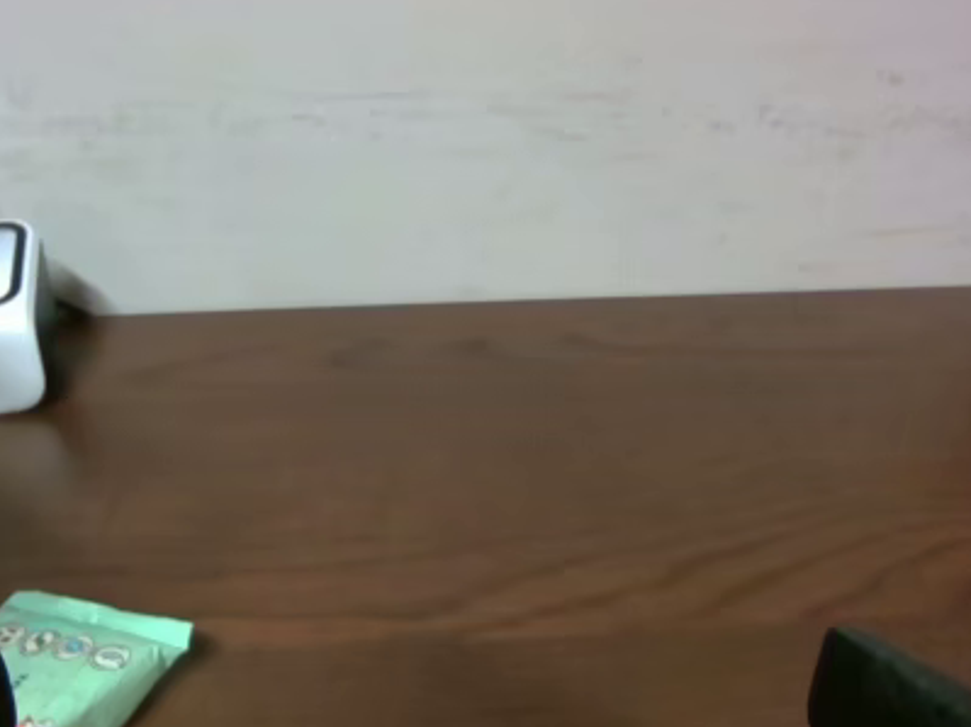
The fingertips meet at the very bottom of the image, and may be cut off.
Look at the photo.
> Along the direction of approach, how far does the mint-green toilet tissue pack lie ahead of the tips (centimeters)? Round it.
15
> sideways offset the mint-green toilet tissue pack vs gripper
(Unit: centimeters) Round it. Count right as positive.
-11
